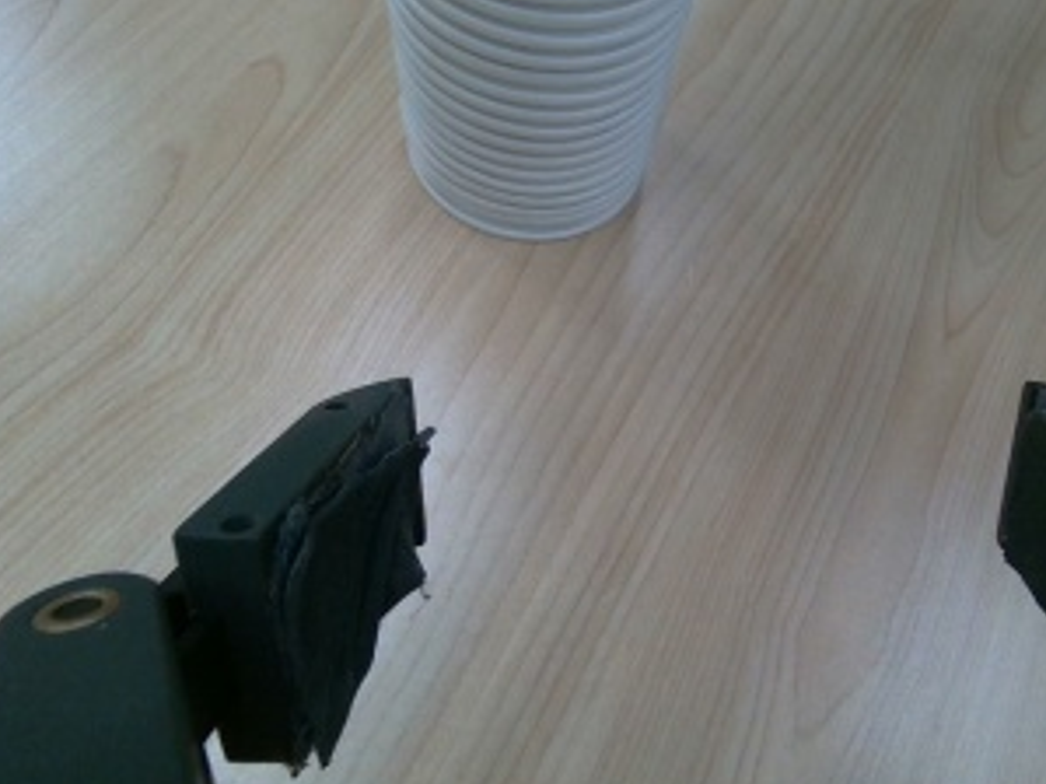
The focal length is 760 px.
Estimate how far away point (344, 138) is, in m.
0.224
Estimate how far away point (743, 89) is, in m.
0.259
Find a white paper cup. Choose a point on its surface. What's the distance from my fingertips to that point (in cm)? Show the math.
Where the fingertips would meet: at (704, 426), depth ≈ 11.2 cm
White paper cup: at (536, 71), depth ≈ 16.5 cm
Forward = object depth - fingertip depth = 16.5 - 11.2 = 5.3 cm
Right of the fingertips ≈ -3.2 cm
Down from the fingertips ≈ -7.6 cm
Total distance = √(forward² + right² + down²) = √(5.3² + (-3.2)² + (-7.6)²) = 9.8 cm
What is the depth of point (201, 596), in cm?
6.2
